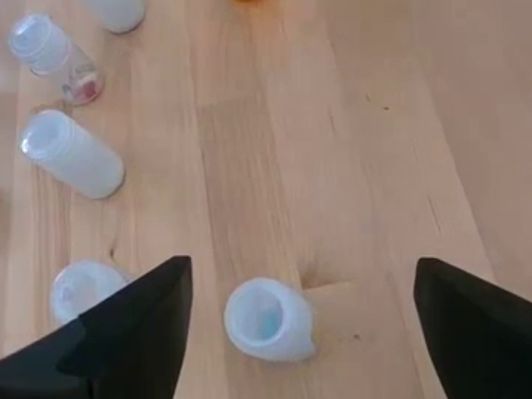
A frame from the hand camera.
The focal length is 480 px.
Bucketing x into two bins where bin 0 is the left half, which does the vial located at (43, 46) fall in, column 0 or column 1?
column 0
If one sentence says the vial located at (43, 46) is not left of centre and another says the vial located at (43, 46) is not right of centre, which sentence is correct, the first or the second?
the second
